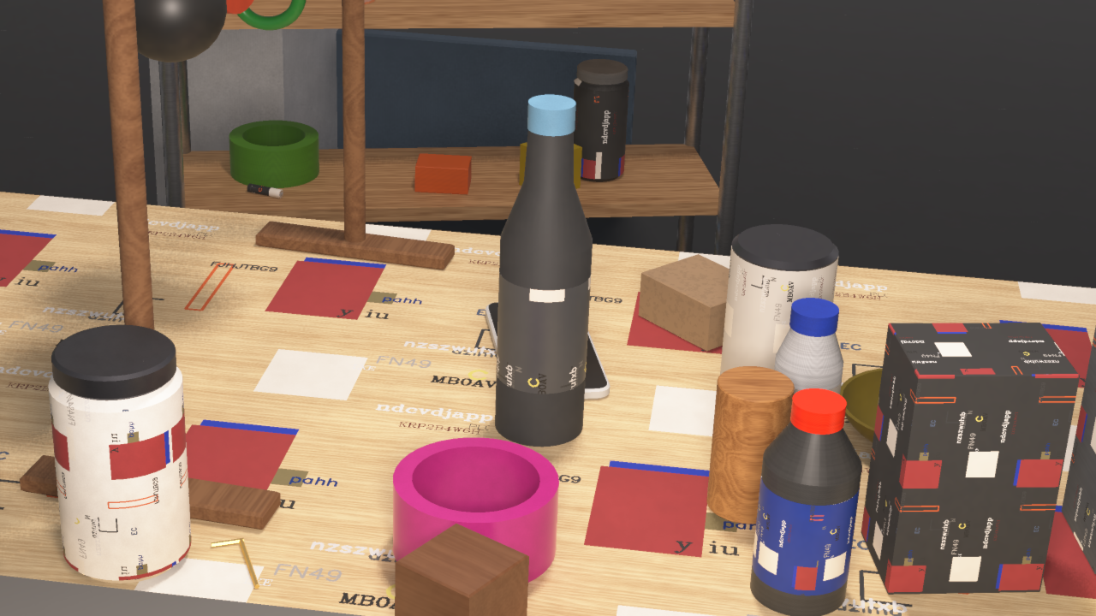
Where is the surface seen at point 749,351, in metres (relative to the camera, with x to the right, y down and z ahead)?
(0.140, 0.030, 1.270)

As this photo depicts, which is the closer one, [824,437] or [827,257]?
[824,437]

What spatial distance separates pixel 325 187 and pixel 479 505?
3.689 ft

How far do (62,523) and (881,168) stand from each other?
2.855m

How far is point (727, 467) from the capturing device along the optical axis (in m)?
1.130

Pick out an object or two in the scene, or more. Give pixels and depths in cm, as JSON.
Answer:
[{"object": "cylinder", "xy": [745, 437], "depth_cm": 111.6}, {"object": "box", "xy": [967, 457], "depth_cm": 104.0}]

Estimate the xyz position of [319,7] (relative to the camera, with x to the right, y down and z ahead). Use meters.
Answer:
(-0.258, -0.340, 2.069)

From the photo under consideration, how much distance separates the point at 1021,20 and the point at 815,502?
12.978 ft

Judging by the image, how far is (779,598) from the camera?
105.3 centimetres

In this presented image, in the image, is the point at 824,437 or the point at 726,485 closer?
the point at 824,437

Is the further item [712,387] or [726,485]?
[712,387]

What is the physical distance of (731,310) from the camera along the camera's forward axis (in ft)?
4.184

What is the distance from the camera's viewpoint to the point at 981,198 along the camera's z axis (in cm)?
359.0

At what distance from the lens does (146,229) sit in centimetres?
106.0

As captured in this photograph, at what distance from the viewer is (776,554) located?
1.043 m

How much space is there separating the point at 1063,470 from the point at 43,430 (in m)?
0.678

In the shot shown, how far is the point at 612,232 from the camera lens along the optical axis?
3.366m

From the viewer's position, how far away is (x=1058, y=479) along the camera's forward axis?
105.2cm
